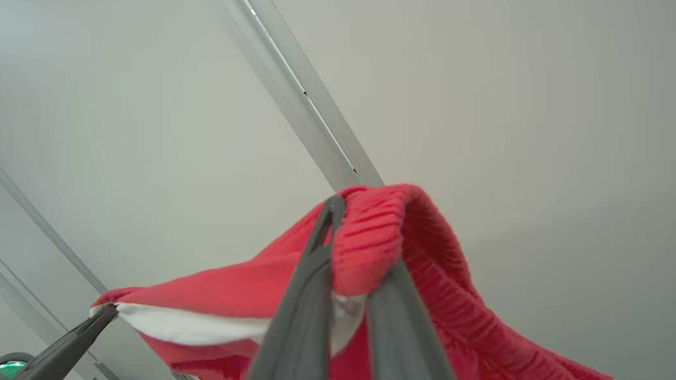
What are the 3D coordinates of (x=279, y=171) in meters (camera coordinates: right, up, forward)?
(-0.095, 0.029, 0.513)

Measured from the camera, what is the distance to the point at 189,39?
46.1cm

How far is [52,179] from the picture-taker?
0.844 metres

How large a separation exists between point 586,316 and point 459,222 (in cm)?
20.2

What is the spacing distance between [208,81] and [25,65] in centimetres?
52.2

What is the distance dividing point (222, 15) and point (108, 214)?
63.6 centimetres

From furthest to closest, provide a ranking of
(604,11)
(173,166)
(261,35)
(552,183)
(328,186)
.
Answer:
(173,166)
(328,186)
(261,35)
(552,183)
(604,11)

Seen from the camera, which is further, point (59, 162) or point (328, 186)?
point (59, 162)

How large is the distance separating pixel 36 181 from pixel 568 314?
4.215 ft

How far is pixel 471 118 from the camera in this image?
35.7cm

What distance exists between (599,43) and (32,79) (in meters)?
1.007

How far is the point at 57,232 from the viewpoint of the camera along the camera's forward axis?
3.188ft

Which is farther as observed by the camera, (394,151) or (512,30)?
(394,151)

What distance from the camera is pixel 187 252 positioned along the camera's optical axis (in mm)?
720

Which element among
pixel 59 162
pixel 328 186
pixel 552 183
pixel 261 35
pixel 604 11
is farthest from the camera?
pixel 59 162

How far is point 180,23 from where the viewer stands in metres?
0.455

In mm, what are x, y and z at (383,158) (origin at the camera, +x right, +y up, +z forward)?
(60, 41, 426)

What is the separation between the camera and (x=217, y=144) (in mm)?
539

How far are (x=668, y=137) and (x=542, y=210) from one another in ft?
0.439

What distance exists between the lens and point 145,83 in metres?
0.537

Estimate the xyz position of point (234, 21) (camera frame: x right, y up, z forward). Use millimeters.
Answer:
(-140, 228, 421)

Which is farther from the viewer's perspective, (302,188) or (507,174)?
(302,188)

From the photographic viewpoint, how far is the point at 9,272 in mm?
846
